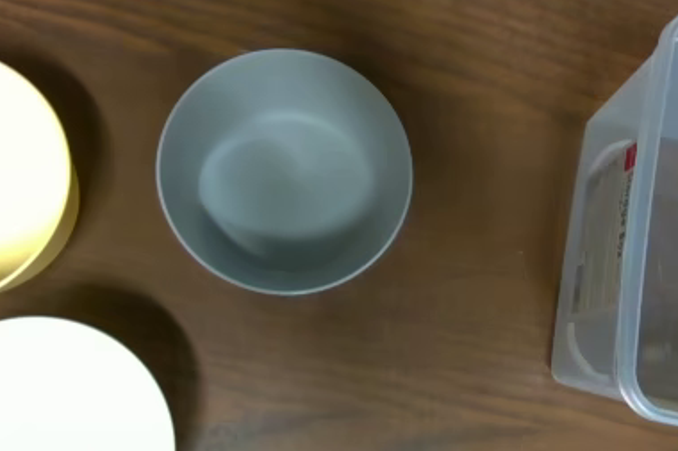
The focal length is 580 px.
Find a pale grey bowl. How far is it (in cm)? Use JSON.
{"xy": [282, 147], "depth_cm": 32.0}
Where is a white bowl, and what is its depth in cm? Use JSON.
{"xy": [33, 396], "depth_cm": 28.5}
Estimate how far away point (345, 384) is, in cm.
31.1
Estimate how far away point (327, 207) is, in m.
0.320
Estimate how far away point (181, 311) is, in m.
0.303
